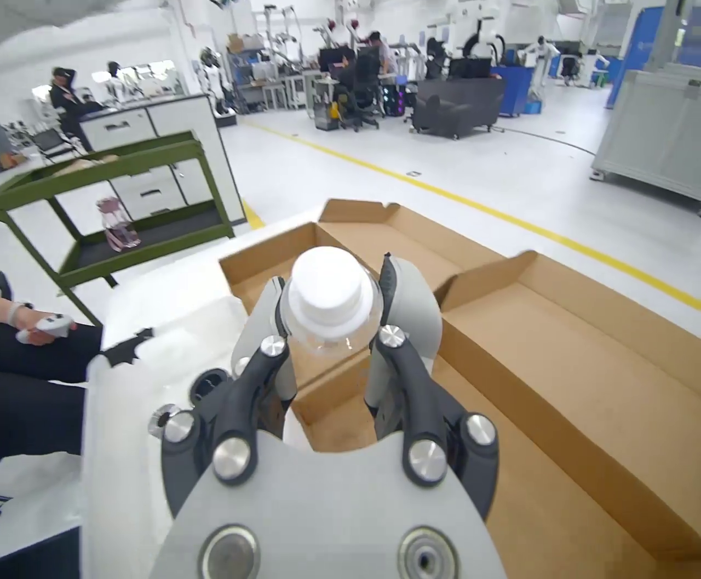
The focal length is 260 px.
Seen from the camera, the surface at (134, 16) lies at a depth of 422.8cm.
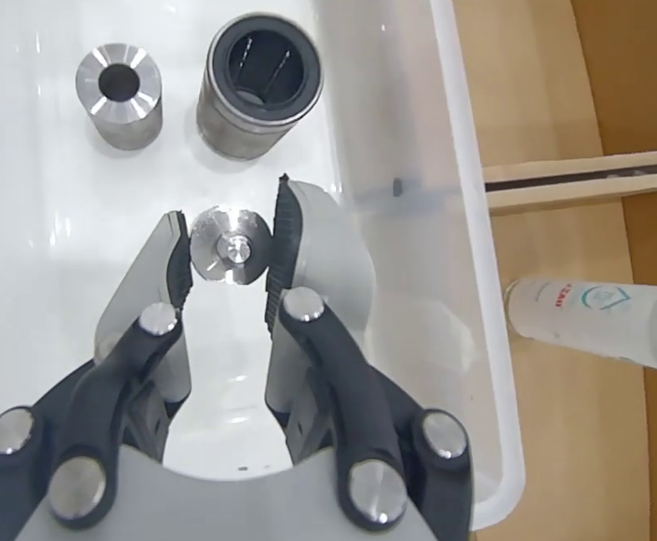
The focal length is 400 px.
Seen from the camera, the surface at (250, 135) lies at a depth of 17.3cm.
